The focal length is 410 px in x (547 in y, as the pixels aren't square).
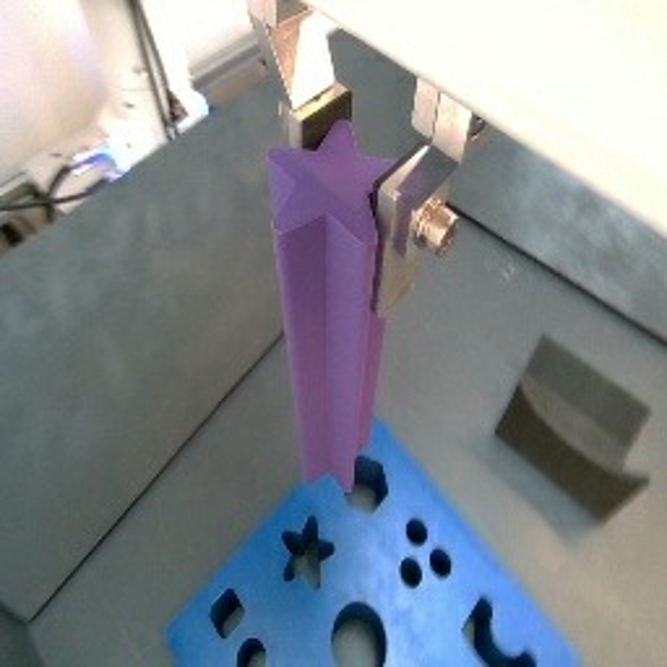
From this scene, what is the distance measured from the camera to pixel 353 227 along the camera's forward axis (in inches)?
4.69

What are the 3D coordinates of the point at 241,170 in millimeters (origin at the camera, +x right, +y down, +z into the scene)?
(-99, -146, 477)

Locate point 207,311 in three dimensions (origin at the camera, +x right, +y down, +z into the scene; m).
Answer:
(-0.132, -0.021, 0.455)

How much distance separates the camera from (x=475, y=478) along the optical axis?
425 millimetres

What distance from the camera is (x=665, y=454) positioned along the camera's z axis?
43.6 cm

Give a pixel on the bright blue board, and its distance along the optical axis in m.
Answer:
(394,605), 0.323 m

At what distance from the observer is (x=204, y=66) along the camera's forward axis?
924 mm

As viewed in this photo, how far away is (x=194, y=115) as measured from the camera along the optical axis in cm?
57.4

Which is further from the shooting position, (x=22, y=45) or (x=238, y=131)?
(x=22, y=45)

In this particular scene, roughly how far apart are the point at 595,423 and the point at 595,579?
5.05 inches

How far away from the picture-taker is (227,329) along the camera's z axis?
46.9 centimetres

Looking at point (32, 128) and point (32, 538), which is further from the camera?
point (32, 128)

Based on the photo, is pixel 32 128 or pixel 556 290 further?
pixel 32 128

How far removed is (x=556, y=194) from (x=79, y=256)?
1.910ft

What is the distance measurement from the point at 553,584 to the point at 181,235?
45.1 centimetres

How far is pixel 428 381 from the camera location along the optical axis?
48.1 centimetres

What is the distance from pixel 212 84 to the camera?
3.049 ft

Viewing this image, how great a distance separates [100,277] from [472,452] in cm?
40.4
